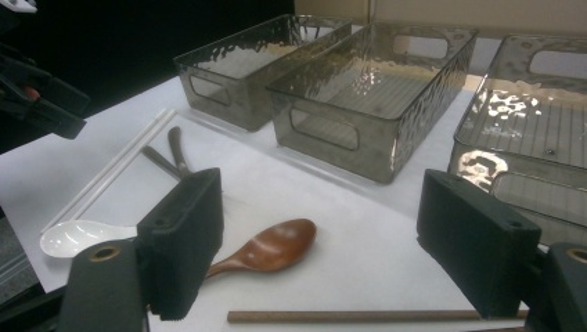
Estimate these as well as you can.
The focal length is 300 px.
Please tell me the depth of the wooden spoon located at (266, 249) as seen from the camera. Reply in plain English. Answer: 23.9 cm or so.
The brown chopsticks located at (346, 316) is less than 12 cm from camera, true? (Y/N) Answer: N
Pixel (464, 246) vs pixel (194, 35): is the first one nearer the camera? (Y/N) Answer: Y
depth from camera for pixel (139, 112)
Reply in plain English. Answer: 48.8 cm from the camera.
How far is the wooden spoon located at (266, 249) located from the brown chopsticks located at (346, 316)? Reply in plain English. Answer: Looks like 7.6 cm.
